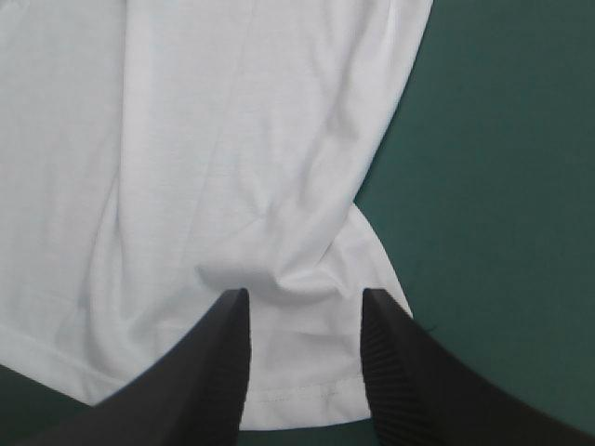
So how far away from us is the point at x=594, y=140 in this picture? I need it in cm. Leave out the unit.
28.2

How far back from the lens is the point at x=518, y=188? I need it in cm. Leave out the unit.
28.1

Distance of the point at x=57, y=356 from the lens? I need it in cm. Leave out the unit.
29.7

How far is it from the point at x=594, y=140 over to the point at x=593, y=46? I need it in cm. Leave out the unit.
6.6

